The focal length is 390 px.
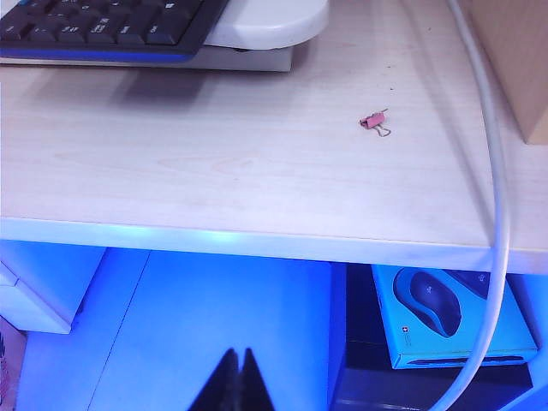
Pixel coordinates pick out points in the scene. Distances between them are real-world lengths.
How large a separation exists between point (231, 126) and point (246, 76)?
0.218ft

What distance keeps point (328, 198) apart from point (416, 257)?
0.204 feet

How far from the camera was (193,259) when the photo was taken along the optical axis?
109.7 cm

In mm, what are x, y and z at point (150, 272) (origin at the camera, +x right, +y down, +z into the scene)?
(-355, 189, 1078)

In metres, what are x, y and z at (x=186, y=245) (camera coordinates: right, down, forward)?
(-0.057, 0.025, 0.240)

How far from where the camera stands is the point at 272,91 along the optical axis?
1.045 ft

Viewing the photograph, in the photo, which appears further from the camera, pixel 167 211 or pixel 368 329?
pixel 368 329

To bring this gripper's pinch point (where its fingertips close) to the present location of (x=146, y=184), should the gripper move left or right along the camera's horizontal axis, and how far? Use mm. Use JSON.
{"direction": "left", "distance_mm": 78}

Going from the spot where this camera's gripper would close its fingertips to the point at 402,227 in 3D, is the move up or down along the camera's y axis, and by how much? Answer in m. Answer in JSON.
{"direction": "up", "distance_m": 0.024}

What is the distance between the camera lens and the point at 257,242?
23.1 centimetres

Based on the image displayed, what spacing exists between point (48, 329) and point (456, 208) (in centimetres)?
99.6

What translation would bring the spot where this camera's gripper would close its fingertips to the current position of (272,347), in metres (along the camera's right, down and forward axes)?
(-0.006, 0.303, 0.833)

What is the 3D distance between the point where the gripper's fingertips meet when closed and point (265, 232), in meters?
0.134

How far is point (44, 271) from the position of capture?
2.813 feet

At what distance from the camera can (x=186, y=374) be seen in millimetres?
899

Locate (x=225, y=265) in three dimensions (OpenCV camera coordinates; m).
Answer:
(-0.148, 0.171, 1.081)

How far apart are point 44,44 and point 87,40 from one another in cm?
2.8

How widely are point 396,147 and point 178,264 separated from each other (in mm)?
920

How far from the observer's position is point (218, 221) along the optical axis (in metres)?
0.235

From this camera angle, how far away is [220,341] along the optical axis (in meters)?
0.945

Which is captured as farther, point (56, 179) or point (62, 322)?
point (62, 322)

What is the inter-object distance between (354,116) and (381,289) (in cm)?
27.4

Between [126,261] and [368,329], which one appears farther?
[126,261]

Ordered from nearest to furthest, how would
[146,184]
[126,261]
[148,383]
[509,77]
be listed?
[146,184]
[509,77]
[148,383]
[126,261]

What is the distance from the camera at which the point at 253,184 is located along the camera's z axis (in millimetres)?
253

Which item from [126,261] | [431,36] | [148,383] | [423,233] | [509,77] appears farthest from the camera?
[126,261]

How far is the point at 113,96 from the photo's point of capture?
12.64 inches
